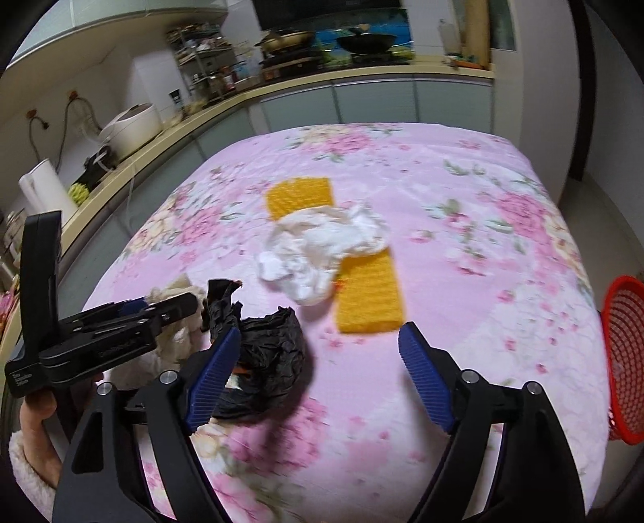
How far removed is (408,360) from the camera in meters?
0.10

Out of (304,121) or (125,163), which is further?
(304,121)

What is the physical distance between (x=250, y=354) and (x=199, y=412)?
0.200 ft

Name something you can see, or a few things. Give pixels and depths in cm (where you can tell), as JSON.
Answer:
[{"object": "red mesh basket", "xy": [626, 362]}, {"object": "white crumpled paper", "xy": [322, 250], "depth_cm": 18.2}, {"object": "bag", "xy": [266, 354], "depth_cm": 12.9}, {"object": "yellow foam sheet", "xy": [370, 294], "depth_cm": 17.1}]

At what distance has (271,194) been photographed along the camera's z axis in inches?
8.72

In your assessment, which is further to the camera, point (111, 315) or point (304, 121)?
point (304, 121)

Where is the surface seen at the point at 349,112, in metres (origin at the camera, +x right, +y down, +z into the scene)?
(0.134, -0.689, 0.966)

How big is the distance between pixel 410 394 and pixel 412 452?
3.8 cm

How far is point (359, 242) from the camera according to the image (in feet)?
0.58

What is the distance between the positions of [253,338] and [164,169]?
2.433ft

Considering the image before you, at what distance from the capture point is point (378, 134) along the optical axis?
0.38 m

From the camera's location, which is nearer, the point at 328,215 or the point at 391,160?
the point at 328,215

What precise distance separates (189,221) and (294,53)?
110.8cm

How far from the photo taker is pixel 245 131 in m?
1.04

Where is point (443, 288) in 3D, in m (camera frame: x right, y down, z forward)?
(0.094, 0.018, 0.172)

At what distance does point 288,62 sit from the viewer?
891mm

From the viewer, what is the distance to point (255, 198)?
328 mm

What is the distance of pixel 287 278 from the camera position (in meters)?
0.20
